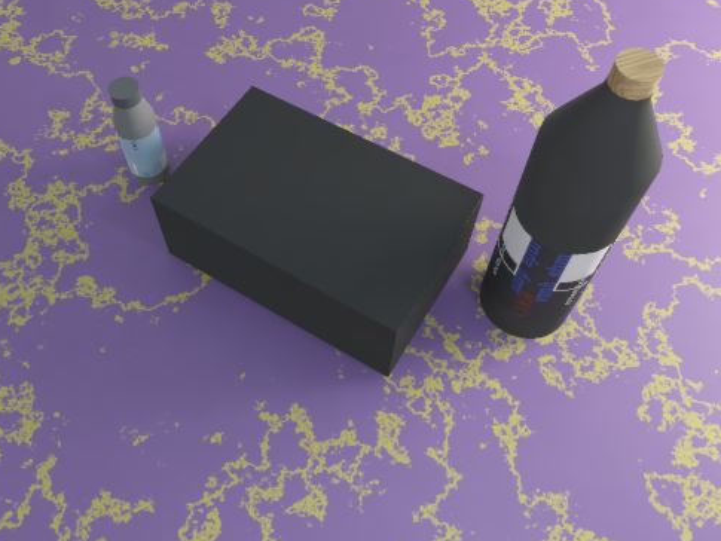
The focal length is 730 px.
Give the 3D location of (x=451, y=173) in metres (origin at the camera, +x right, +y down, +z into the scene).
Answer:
(0.100, -0.108, 0.812)

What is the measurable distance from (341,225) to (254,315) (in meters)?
0.136

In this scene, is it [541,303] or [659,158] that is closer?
[659,158]

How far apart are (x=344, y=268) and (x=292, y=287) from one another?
0.169 feet

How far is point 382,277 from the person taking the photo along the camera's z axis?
627 mm

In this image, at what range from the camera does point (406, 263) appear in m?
0.635

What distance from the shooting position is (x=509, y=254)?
2.067 ft

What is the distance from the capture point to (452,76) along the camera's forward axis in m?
0.886

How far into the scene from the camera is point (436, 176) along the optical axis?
684 mm

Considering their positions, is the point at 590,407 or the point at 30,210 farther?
the point at 30,210

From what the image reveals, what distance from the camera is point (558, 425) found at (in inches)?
26.40

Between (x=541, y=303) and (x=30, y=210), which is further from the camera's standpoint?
(x=30, y=210)

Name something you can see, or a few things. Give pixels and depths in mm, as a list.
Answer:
- bottle [574,198]: 524 mm
- box [318,225]: 652 mm

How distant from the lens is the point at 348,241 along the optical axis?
64.4 centimetres

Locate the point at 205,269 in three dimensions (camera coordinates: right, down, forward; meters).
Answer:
(-0.155, -0.001, 0.724)

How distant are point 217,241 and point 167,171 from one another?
17.9 centimetres

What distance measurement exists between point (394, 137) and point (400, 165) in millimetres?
155

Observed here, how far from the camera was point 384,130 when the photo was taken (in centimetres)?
84.0
